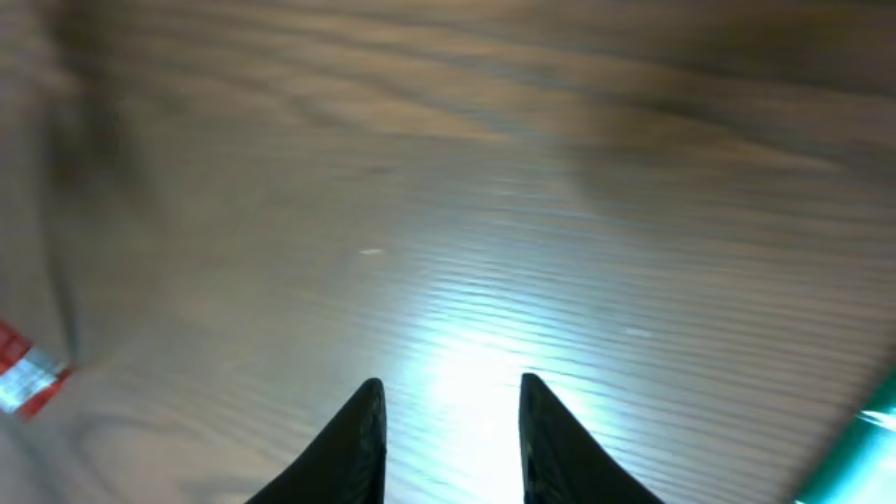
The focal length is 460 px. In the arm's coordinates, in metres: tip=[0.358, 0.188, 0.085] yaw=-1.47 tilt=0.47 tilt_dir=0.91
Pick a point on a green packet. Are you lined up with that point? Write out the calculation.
Green packet: pixel (854, 476)
Where the gripper would land: (524, 314)
Offset right in the picture ≈ 0.111 m
Offset up in the picture ≈ -0.045 m
Picture right, in the arm's axes = (cos(yaw), sin(yaw)) = (cos(-1.47), sin(-1.47)) = (0.101, -0.995)
Picture up, in the arm's axes = (-sin(yaw), cos(yaw)) = (0.995, 0.101)
Move = offset right · picture right + offset up · picture up = 0.111 · (0.101, -0.995) + (-0.045) · (0.995, 0.101) = (-0.034, -0.115) m
Target = tip + move = (0.358, 0.188) + (-0.034, -0.115) = (0.324, 0.073) m
Length of the move = √((-0.034)² + (-0.115)²) = 0.120 m
Lined up (within 0.02 m)? 0.120 ≥ 0.02, so no
